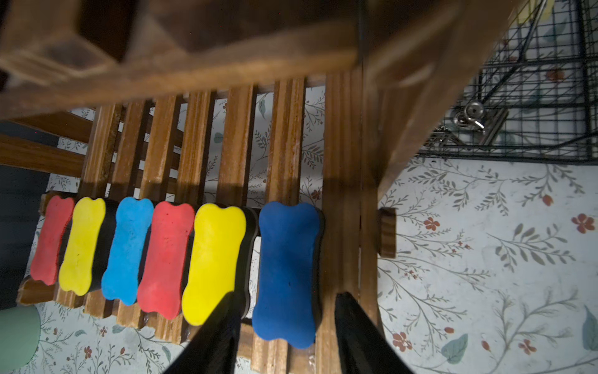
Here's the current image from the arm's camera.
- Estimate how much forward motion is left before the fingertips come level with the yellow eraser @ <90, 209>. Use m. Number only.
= 0.088
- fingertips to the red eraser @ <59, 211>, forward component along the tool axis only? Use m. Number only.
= 0.096
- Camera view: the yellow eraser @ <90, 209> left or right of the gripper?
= left
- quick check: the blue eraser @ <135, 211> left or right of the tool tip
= left
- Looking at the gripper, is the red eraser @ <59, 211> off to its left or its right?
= left
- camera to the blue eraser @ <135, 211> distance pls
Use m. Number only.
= 0.166
